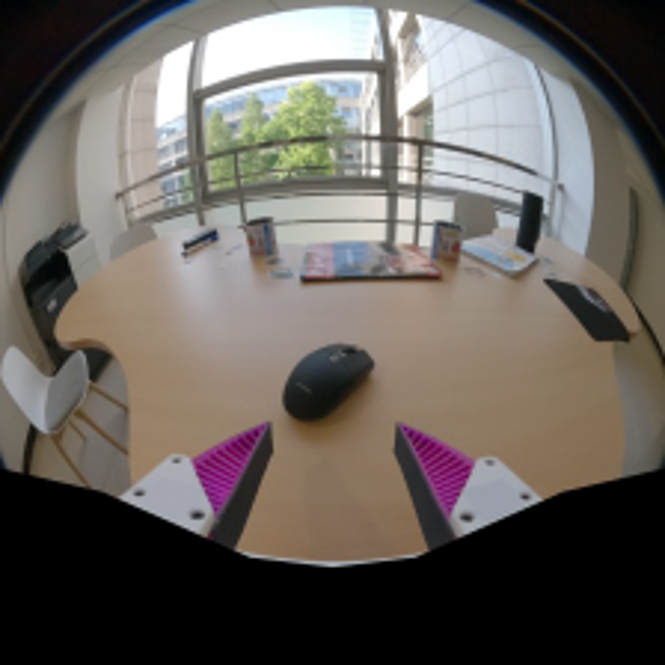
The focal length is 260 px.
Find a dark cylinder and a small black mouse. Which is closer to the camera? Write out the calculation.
Dark cylinder: pixel (532, 203), depth ≈ 55.7 cm
Small black mouse: pixel (325, 378), depth ≈ 24.4 cm
Depths: 24.4 < 55.7
Answer: small black mouse
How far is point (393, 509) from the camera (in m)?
0.169
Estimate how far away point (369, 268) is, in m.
0.497
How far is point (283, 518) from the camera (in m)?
0.167
